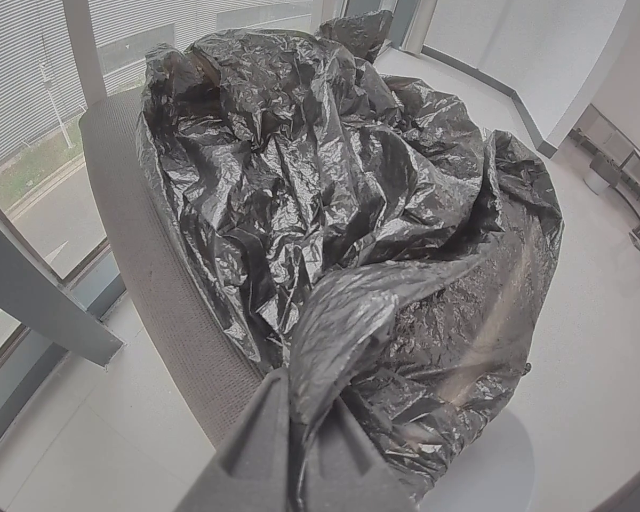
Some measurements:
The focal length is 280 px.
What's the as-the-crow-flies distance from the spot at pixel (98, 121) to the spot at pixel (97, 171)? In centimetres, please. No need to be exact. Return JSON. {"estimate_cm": 8}
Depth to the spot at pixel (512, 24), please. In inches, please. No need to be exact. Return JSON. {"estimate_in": 68}
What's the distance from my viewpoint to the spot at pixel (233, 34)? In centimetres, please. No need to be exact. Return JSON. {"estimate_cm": 17}
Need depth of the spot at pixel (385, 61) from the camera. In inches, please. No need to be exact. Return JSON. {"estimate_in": 72}
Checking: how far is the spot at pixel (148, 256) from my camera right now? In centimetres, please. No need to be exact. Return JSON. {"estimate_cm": 13}
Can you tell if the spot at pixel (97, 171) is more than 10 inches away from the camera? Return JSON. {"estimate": false}
